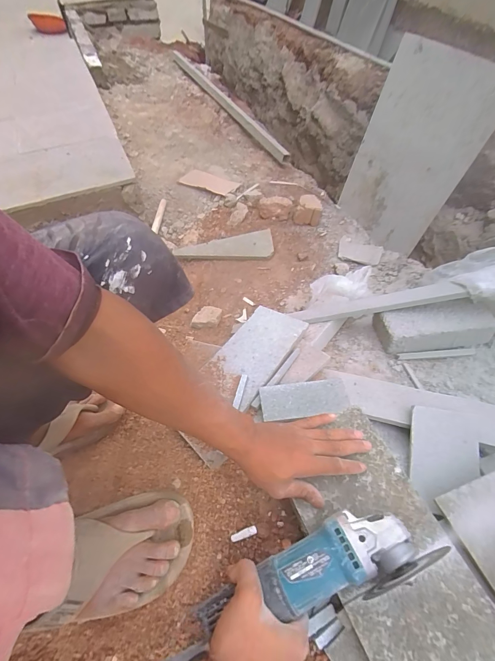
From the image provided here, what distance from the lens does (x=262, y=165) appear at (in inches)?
52.19

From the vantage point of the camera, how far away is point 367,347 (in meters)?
0.677

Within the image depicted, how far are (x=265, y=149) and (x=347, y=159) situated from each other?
73.3 cm

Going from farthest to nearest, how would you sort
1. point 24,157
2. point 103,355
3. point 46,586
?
point 24,157 > point 103,355 > point 46,586

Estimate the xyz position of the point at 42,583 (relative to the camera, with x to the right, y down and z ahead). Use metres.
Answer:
(-0.062, 0.077, 0.097)

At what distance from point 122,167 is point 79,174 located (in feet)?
0.404

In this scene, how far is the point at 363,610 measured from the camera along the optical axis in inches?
14.29

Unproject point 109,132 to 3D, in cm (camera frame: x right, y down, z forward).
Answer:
(-49.0, -70.2, 112.8)

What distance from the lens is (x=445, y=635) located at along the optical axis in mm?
350

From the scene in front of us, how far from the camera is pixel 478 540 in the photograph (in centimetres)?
40.0

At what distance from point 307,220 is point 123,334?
0.882 metres

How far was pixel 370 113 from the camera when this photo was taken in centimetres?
164.7

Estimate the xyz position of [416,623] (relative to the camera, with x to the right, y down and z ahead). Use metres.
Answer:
(0.189, 0.327, 0.355)

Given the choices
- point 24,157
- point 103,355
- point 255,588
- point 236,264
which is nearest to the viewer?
point 103,355

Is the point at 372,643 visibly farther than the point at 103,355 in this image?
Yes

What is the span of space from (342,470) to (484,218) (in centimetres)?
135.7

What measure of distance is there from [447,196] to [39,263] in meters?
1.604

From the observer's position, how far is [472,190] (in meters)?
1.315

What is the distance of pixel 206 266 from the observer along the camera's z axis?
0.905 m

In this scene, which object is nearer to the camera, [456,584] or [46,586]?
[46,586]

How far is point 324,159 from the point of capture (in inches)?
81.03

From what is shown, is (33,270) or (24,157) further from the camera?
(24,157)

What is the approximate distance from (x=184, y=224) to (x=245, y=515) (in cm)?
87.0
